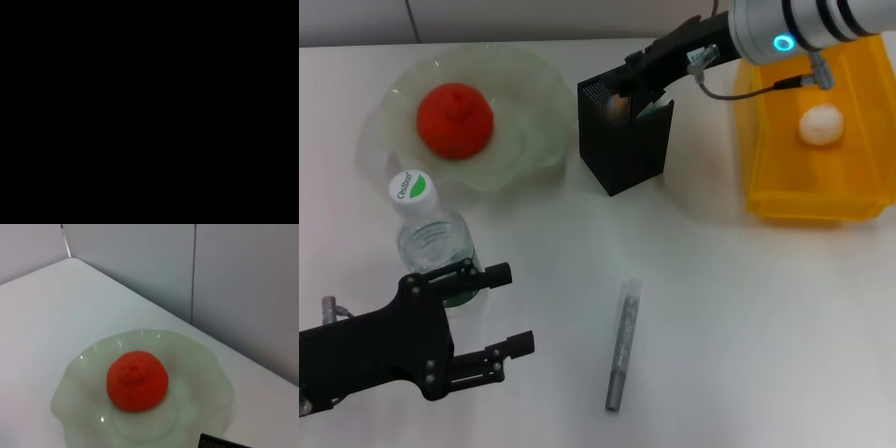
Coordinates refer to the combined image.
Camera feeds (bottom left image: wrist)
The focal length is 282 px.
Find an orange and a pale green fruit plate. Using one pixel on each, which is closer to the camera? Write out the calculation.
Orange: at (137, 380), depth ≈ 34.2 cm
Pale green fruit plate: at (201, 364), depth ≈ 41.3 cm
Compare the depths: 34.2 < 41.3
Closer to the camera: orange
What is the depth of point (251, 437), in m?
0.343
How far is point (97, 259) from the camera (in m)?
0.668
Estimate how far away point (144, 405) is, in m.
0.355
